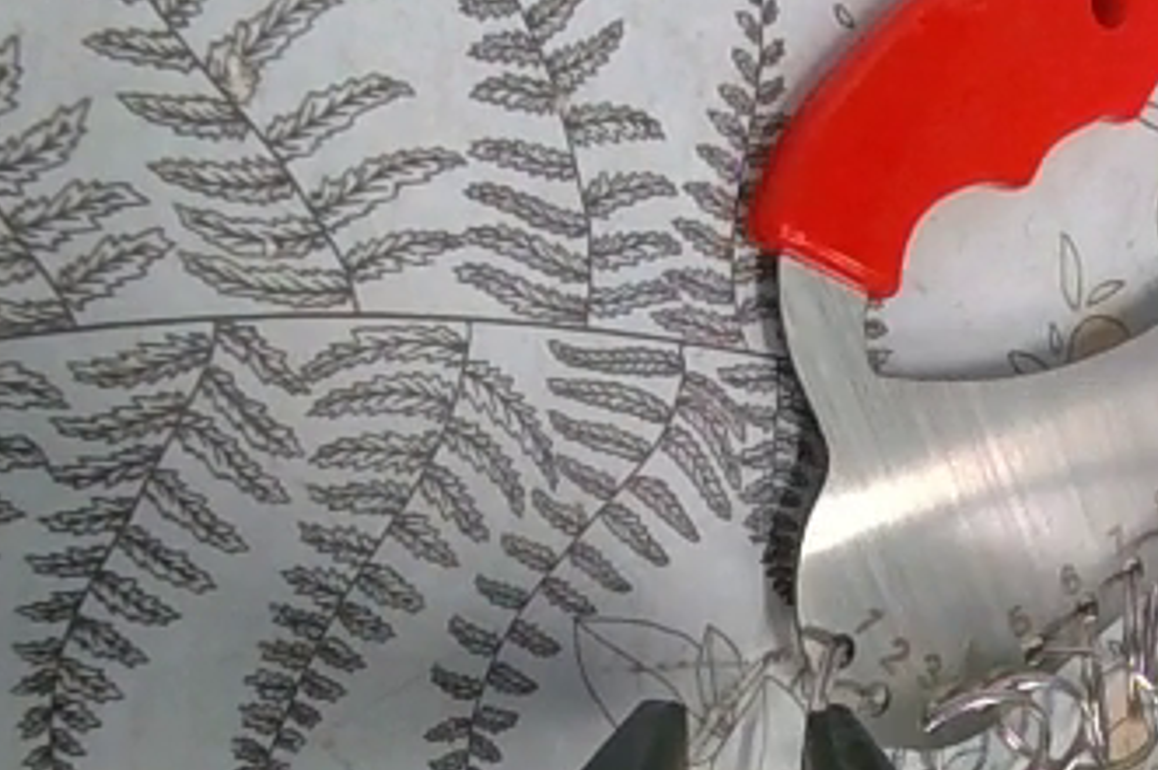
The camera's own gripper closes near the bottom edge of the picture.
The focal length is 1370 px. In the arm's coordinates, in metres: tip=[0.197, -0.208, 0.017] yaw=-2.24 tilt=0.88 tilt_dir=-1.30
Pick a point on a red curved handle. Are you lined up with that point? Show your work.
Red curved handle: at (1047, 33)
Spot straight below the gripper: (685, 713)
Offset right in the image ~ 0.048 m
Offset up in the image ~ 0.079 m
Image right, in the arm's axes = (cos(yaw), sin(yaw)) = (cos(-2.24), sin(-2.24)) = (-0.620, -0.784)
Image up, in the arm's axes = (-sin(yaw), cos(yaw)) = (0.784, -0.620)
Move = offset right * image right + offset up * image up = 0.048 * (-0.620, -0.784) + 0.079 * (0.784, -0.620) = (0.032, -0.087) m
Goal = tip + move = (0.197, -0.208) + (0.032, -0.087) = (0.229, -0.295) m
Distance to move = sqrt(0.032**2 + (-0.087)**2) = 0.093 m
Lined up (within 0.02 m)? 0.093 >= 0.02, so no
